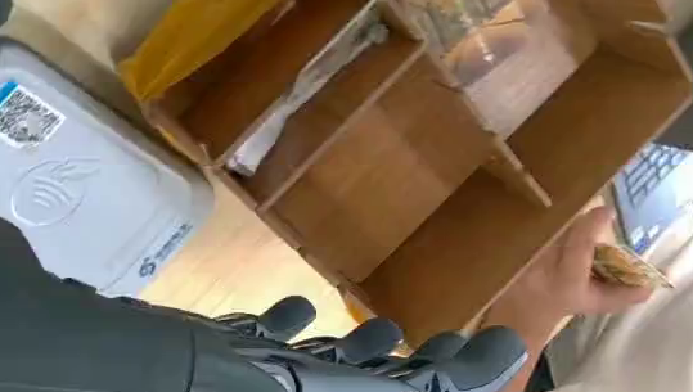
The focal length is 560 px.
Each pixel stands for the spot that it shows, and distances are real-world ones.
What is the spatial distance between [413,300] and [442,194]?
0.209 feet

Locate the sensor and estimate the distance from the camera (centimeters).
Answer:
(75, 190), 25.7 centimeters

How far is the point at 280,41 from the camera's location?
0.246 meters

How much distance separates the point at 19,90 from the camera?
225 millimetres

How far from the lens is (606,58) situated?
314mm

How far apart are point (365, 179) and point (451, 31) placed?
0.291ft

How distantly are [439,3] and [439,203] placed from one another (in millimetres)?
107

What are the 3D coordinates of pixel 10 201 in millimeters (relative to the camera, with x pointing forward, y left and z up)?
(245, 147, -2)

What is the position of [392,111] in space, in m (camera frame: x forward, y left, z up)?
(0.289, -0.024, 0.044)

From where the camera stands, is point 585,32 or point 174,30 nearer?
point 174,30

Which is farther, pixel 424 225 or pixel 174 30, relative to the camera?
pixel 424 225

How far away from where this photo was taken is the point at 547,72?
313 mm

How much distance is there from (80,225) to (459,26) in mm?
213

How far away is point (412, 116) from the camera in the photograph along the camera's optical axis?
29.4 centimetres

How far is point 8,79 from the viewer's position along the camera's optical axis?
22.0cm

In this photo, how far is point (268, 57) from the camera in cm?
24.5

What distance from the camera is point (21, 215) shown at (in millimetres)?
250
